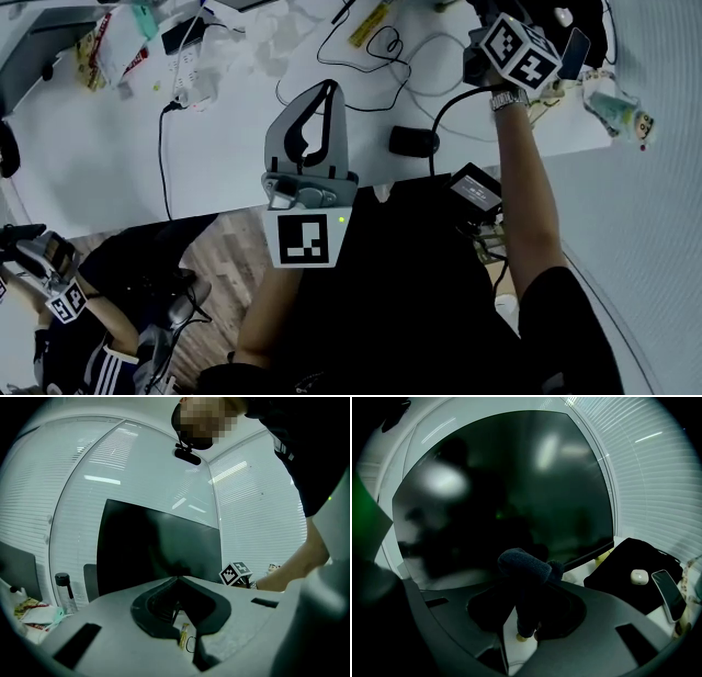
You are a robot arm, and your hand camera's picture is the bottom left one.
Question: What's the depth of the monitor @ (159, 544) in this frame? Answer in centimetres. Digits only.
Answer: 27.1

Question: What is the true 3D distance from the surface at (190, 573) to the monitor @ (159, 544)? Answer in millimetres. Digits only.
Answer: 192

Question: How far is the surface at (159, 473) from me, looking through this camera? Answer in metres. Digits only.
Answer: 0.514

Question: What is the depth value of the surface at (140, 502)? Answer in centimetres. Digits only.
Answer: 42.9

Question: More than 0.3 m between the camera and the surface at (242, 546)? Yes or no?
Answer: yes

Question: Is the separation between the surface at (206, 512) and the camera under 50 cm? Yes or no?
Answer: no

